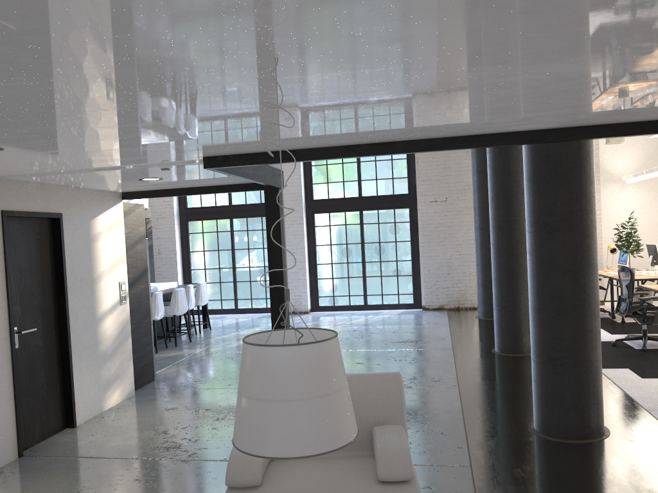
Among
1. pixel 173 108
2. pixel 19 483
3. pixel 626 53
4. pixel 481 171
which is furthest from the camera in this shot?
pixel 481 171

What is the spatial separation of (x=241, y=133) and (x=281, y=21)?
1.69 metres

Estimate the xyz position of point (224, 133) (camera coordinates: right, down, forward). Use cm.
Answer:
(-59, -69, 322)

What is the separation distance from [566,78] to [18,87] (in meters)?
2.18

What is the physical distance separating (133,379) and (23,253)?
2149 millimetres

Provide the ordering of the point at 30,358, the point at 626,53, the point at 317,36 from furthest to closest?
1. the point at 30,358
2. the point at 626,53
3. the point at 317,36

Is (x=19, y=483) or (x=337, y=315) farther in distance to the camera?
(x=337, y=315)

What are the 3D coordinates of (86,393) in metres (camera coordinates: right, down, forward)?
(-2.37, 1.35, 5.57)

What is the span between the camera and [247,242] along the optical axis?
42.9 ft

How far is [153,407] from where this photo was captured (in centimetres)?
589

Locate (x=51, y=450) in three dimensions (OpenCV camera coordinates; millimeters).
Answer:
(-2330, 1637, 4778)

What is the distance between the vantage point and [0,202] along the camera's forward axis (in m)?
4.57

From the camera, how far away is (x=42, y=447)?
15.9ft

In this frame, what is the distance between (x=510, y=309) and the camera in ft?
24.4

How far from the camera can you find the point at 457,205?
11.9 meters

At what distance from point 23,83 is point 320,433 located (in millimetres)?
1634

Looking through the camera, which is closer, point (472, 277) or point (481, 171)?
point (481, 171)

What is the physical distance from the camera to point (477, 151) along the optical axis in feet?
34.2

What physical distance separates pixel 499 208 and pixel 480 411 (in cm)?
314

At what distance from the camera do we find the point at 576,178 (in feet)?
14.2

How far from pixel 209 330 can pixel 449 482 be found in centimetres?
768

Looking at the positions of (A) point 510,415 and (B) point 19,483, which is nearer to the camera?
(B) point 19,483

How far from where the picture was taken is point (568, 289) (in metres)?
4.35
